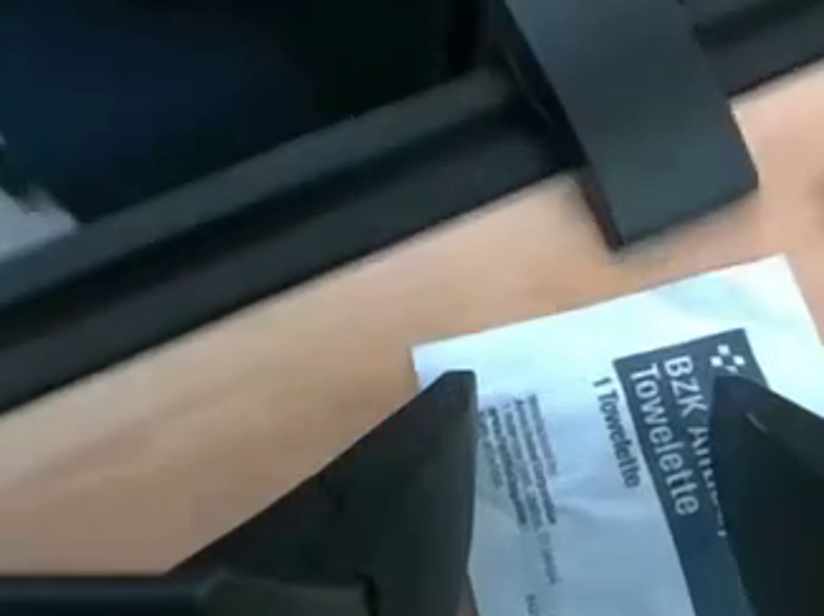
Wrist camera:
You're trying to reach the black frame rail at 216,215. Move left or right? Answer in a sentence. Answer: The answer is left.
left/right + up/down from the gripper's centerline to the flat towelette packet at 630,475
Answer in a sentence. Answer: That's 0.4cm to the right and 1.0cm down.
What up/down adjustment of the end effector, in its own frame, centers it on the black frame rail at 216,215? Tell me briefly. Answer: Around 2.2cm up, I think.
Tell me how far into the scene the black frame rail at 216,215 sits, measured from the camera. Answer in a sentence. Answer: It's roughly 11.7cm from the lens.
